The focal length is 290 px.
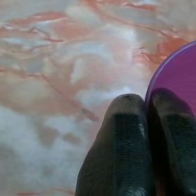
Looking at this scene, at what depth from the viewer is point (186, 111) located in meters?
0.075

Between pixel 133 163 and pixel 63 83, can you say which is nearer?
pixel 133 163

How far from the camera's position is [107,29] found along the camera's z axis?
226 mm

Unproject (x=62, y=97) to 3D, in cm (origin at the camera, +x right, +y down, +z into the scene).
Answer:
(-2.3, -0.1, 19.3)

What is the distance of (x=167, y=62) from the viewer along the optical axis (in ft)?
0.345

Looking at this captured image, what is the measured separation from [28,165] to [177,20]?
0.167 meters

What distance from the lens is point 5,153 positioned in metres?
0.171

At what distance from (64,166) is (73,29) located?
10.5 cm

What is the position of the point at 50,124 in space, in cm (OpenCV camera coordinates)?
(-2.9, 1.6, 18.2)

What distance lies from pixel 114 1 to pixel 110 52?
0.056m

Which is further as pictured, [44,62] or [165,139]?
[44,62]

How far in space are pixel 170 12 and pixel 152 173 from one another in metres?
0.212

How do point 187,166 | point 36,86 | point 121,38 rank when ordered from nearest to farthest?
point 187,166
point 36,86
point 121,38

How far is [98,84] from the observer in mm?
201

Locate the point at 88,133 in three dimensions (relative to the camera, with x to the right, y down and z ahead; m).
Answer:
(-0.006, 0.022, 0.183)

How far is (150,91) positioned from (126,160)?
0.041 metres

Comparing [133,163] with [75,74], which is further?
[75,74]

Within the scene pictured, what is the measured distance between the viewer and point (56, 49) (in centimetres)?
21.1

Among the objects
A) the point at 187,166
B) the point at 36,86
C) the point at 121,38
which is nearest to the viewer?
the point at 187,166

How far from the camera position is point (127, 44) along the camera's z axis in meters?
0.222

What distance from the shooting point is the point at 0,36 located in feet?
0.692

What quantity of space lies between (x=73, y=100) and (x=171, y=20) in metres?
0.116

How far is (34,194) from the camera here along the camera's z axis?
0.162 m
